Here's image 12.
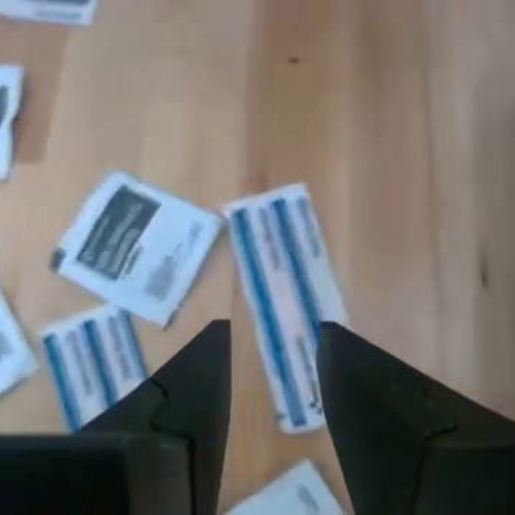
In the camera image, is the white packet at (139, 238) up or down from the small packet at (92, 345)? up
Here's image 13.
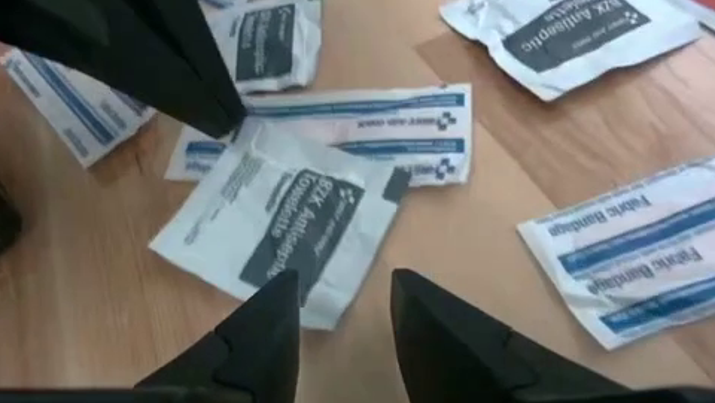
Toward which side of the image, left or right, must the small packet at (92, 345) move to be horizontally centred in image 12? right
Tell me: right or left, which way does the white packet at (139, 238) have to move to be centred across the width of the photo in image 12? right
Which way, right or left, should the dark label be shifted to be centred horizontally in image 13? left
